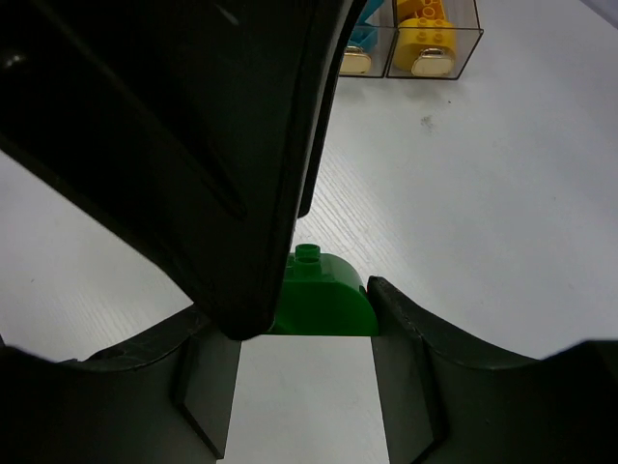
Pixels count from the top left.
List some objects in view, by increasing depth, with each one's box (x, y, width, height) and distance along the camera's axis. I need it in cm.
clear plastic box: [340, 0, 143, 79]; 35.8 cm
yellow toy block: [393, 17, 63, 60]; 36.6 cm

